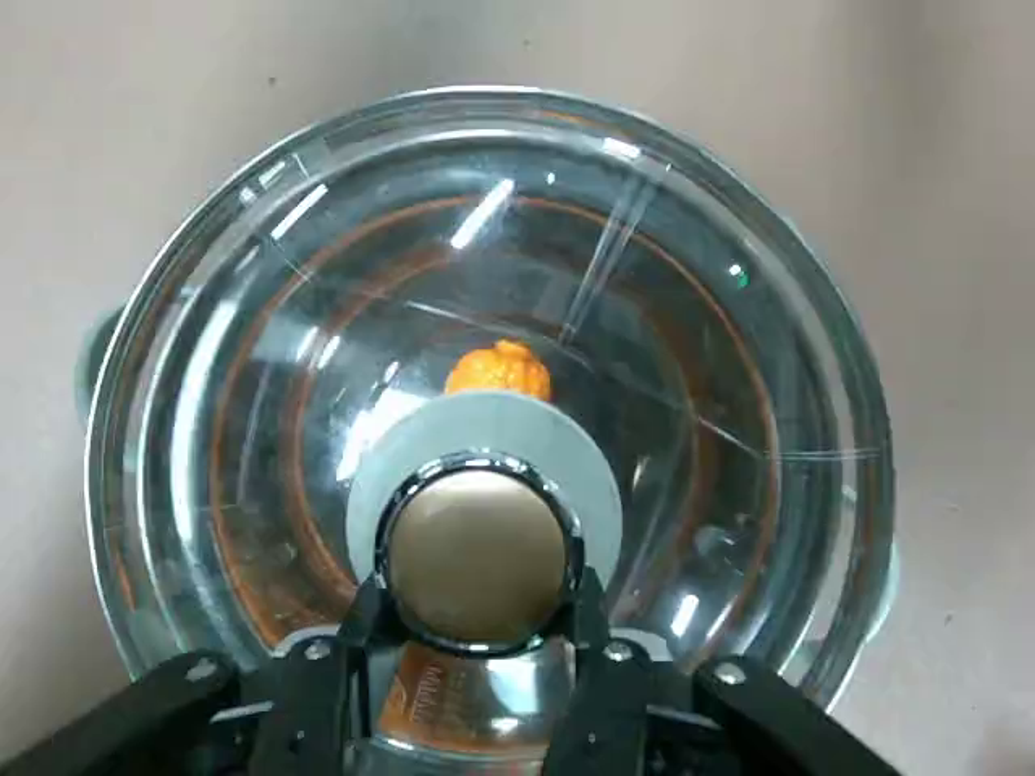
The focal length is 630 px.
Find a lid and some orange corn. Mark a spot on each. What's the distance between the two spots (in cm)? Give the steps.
Lid: pixel (697, 324), depth ≈ 20.6 cm
Orange corn: pixel (497, 371), depth ≈ 22.5 cm
Gap in the image plane ≈ 6.8 cm
Depth gap = 22.5 - 20.6 = 1.9 cm
Straight-line distance = sqrt(gap in the image plane^2 + depth gap^2) = sqrt(6.8^2 + 1.9^2) = 7.1 cm
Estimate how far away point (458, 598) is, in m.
0.133
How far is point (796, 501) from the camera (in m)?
0.196
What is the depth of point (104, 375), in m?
0.178
